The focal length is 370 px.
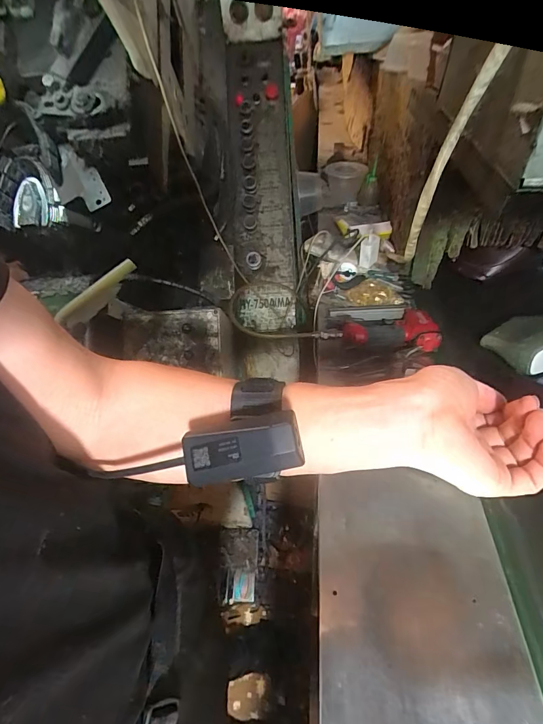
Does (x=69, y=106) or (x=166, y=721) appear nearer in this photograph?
(x=166, y=721)

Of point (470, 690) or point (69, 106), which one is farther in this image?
point (69, 106)

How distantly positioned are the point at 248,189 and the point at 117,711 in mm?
1859

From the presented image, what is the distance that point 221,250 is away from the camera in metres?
1.289

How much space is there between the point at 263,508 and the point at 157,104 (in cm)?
126.5

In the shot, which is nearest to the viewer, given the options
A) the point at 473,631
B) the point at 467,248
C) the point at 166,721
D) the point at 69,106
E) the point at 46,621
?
the point at 46,621

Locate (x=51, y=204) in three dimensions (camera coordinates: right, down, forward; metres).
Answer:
(-0.425, -0.303, 0.713)

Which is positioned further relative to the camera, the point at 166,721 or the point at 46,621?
the point at 166,721

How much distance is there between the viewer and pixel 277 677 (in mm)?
1029

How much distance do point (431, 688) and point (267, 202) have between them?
2071mm

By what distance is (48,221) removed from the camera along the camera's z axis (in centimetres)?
70.9

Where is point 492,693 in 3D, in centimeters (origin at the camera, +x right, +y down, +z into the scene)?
(22.3, 33.6, 37.4)

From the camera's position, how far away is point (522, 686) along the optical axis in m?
0.371

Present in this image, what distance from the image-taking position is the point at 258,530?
52.28 inches

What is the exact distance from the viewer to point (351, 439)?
0.714ft

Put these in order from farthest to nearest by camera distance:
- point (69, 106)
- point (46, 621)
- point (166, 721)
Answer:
1. point (69, 106)
2. point (166, 721)
3. point (46, 621)

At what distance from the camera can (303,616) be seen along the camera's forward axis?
44.60 inches

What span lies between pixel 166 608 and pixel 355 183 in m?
2.728

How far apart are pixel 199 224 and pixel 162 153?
0.367 metres

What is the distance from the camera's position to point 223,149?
1.622m

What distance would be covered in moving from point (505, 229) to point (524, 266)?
0.151 meters

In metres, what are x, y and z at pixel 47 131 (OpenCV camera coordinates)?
(-0.390, -0.401, 0.642)

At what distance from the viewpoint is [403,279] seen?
3.096ft
